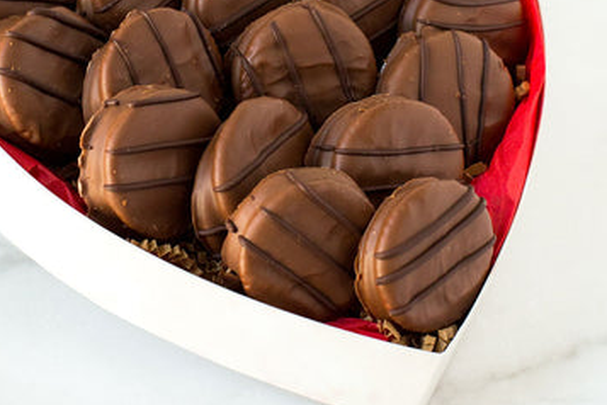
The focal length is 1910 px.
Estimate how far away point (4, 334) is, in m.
0.772
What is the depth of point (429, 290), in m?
0.691
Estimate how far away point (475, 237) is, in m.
0.704
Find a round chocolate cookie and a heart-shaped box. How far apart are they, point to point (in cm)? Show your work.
Round chocolate cookie: pixel (425, 254), depth ~ 68.8 cm
Heart-shaped box: pixel (155, 278), depth ~ 71.0 cm
Gap in the image plane ~ 9.9 cm
Depth gap = 71.0 - 68.8 = 2.2 cm
Distance = sqrt(gap in the image plane**2 + depth gap**2) = sqrt(9.9**2 + 2.2**2) = 10.1 cm
